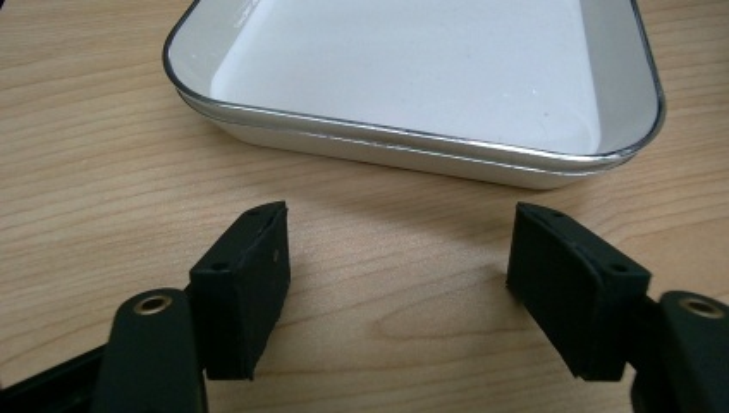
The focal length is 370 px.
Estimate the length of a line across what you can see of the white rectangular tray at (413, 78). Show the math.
True size: about 14.4 cm
Edges: (179, 94), (662, 94)
Apparent size = 662 - 179 = 483 px
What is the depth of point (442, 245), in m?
0.119
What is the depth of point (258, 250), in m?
0.075
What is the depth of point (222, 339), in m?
0.068
